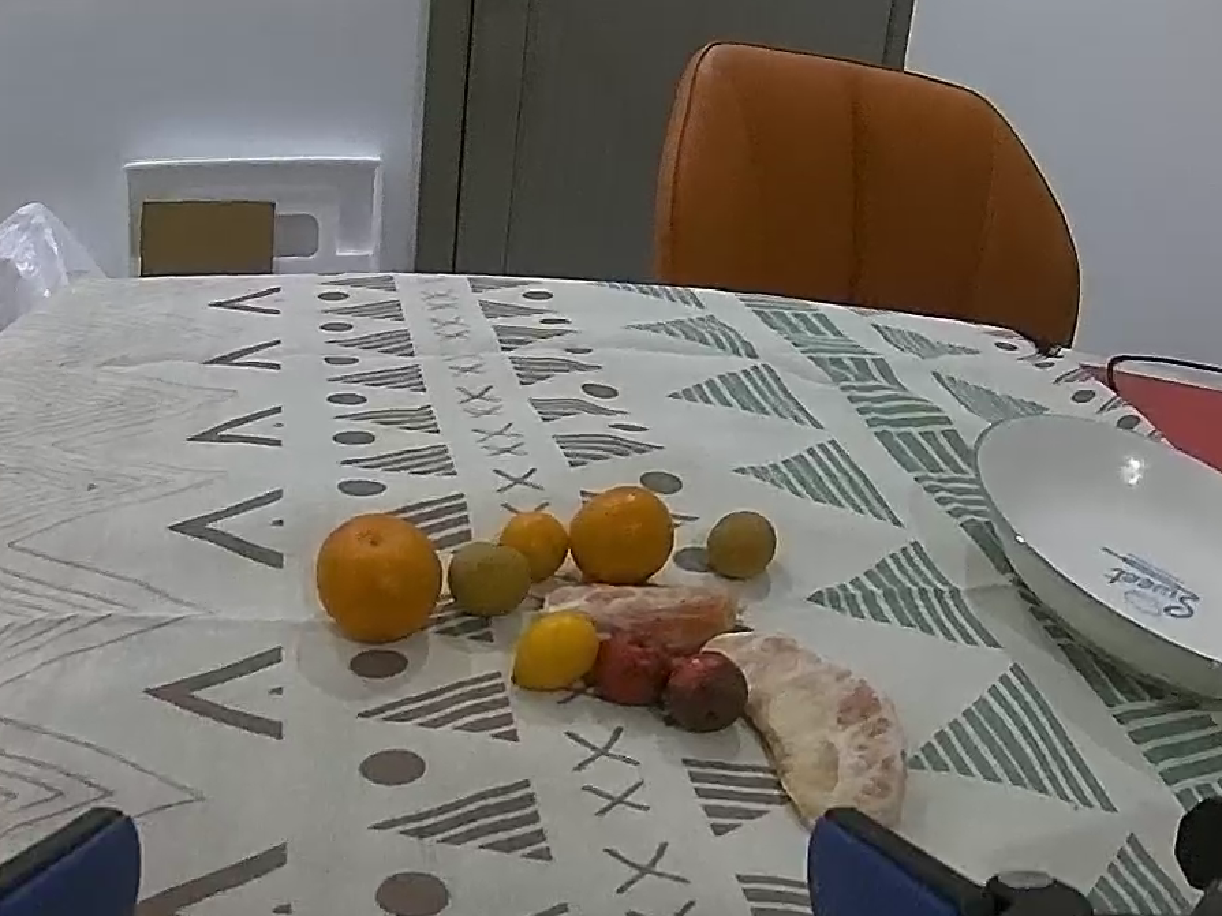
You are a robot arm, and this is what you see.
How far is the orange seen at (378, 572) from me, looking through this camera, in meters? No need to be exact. 0.32 m
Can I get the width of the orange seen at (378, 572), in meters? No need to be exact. 0.04 m
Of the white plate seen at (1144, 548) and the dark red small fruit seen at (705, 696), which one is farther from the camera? the white plate
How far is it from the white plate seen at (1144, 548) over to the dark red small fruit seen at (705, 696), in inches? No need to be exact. 11 in
